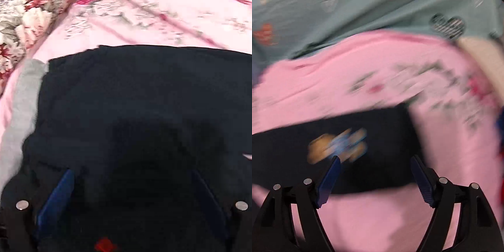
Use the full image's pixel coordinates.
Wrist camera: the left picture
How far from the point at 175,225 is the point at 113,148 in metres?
0.08

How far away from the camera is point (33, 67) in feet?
0.65

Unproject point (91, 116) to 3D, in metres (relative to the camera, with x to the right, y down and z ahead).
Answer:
(-0.033, -0.009, 0.165)

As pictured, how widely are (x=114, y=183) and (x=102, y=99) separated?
0.08m

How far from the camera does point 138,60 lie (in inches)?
7.10

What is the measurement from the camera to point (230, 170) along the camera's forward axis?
134mm

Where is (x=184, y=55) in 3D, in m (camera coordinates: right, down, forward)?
(0.064, -0.078, 0.178)

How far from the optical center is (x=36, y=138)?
0.15 meters

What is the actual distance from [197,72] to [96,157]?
0.430 ft

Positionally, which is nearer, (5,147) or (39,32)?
(5,147)

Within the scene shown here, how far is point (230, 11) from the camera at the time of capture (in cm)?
27.1

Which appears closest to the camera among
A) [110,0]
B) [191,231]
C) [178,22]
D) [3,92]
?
[191,231]

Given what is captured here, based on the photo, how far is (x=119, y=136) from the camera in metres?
0.16

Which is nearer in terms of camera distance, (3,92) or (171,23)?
(3,92)

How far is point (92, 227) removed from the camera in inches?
4.77

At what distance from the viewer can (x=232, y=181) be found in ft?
0.42

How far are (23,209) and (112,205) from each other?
7.6 cm

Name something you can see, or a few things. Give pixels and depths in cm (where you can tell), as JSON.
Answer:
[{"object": "pink floral sheet", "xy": [160, 19], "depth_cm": 26.4}, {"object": "grey inner band", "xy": [23, 100]}]
